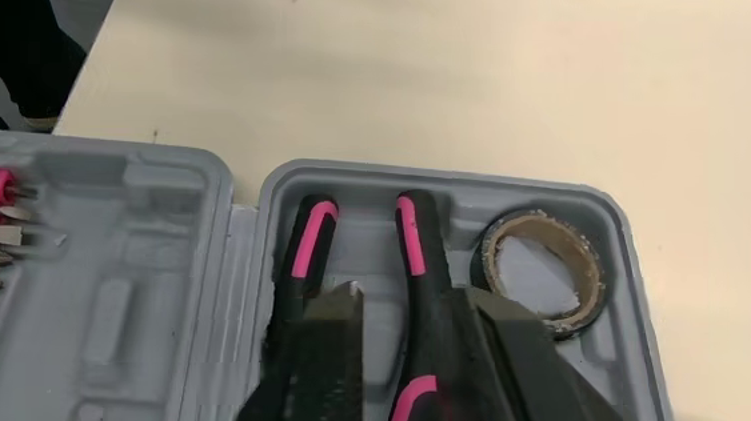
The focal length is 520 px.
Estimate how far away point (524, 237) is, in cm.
17.4
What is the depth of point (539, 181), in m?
0.174
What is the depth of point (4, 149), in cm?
15.5
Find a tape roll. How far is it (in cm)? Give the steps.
Position in the image: (531, 225)
Opposite edges: (486, 231), (602, 307)
Size in the image = √((602 - 486)² + (307 - 231)²) = 139 px
Actual size ≈ 4.2 cm
Depth = focal length · actual size / size in the image = 520 · 4.2 / 139 = 15.7 cm
